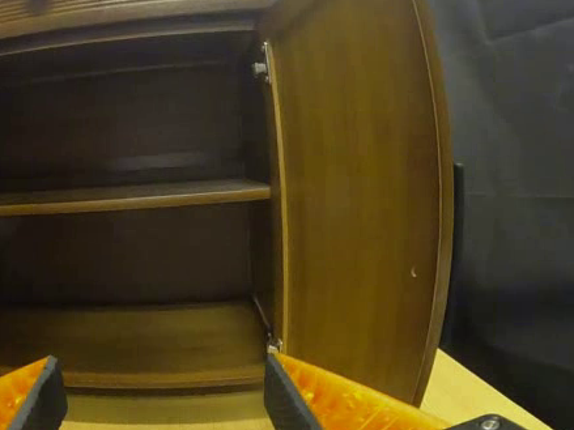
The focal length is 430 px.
### How far back from the lens is pixel (22,275)?
about 27.1 inches

### Pick the nearer of pixel (415,86) and pixel (488,264).
pixel (415,86)

### depth from camera for pixel (98,18)
about 13.9 inches

### depth from camera for pixel (381,306)
about 10.6 inches

### Need the farther of pixel (394,343) and pixel (222,175) from the camera.
pixel (222,175)

